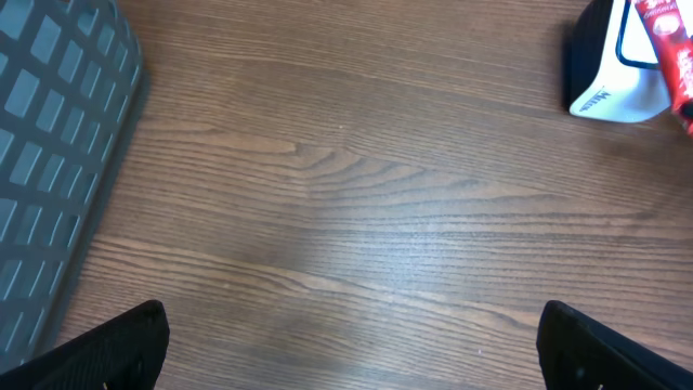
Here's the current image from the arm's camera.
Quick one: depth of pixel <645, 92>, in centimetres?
Somewhere near 32.9 cm.
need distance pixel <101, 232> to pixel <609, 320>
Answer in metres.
Around 0.488 m, point to point.
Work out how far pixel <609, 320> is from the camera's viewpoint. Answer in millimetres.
Its depth is about 334 mm.
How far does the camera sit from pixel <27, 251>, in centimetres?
Estimated at 22.9 cm.
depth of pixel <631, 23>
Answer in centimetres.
Around 31.9 cm.
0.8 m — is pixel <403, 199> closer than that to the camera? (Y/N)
Y.
